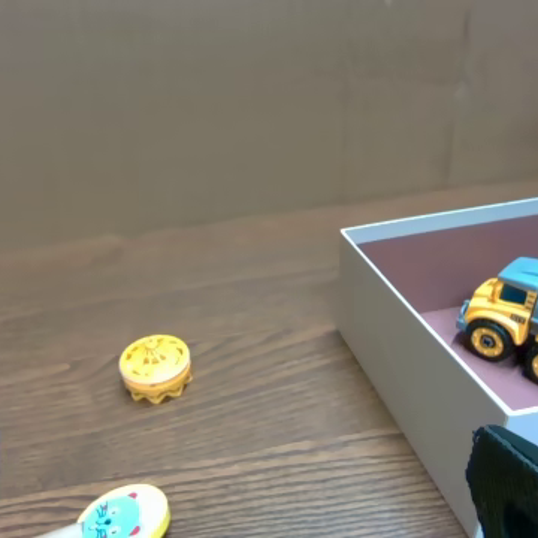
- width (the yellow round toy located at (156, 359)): 4.9 centimetres
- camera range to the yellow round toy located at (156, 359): 34.8 centimetres
